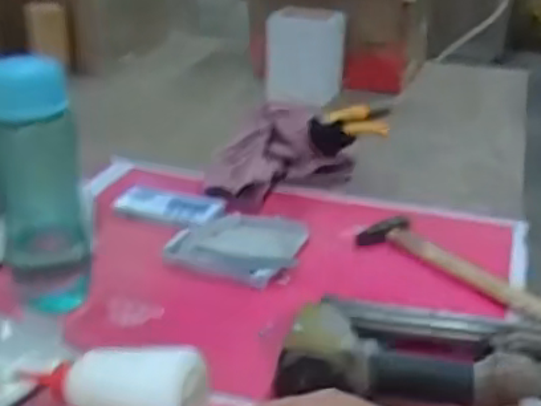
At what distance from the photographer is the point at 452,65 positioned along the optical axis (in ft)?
4.780

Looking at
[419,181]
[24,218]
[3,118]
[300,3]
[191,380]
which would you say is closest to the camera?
[191,380]

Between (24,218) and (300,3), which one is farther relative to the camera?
(300,3)

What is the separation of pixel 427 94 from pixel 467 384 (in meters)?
0.870

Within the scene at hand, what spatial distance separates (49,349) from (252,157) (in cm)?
40.9

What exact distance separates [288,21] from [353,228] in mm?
602

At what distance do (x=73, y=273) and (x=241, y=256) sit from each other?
0.179 meters

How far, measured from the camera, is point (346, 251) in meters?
0.829

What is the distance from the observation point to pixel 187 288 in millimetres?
757

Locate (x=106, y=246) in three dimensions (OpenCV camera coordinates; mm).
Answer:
(-176, 46, 802)

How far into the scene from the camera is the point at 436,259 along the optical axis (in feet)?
2.608

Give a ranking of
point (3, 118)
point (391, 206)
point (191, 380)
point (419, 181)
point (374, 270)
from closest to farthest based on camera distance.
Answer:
point (191, 380) < point (3, 118) < point (374, 270) < point (391, 206) < point (419, 181)

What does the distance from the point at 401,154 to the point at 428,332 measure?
1.464 ft

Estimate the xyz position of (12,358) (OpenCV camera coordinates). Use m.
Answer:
(-0.231, 0.139, 0.668)

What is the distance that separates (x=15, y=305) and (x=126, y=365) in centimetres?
22.4

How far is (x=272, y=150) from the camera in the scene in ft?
3.302

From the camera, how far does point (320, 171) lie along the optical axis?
0.999 meters

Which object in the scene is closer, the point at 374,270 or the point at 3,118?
the point at 3,118

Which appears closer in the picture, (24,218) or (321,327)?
(321,327)

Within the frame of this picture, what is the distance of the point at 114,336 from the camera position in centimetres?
68.4

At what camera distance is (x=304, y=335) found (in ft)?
1.847

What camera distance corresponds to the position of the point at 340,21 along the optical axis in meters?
1.371

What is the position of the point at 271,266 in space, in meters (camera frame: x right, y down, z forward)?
(0.001, 0.065, 0.771)
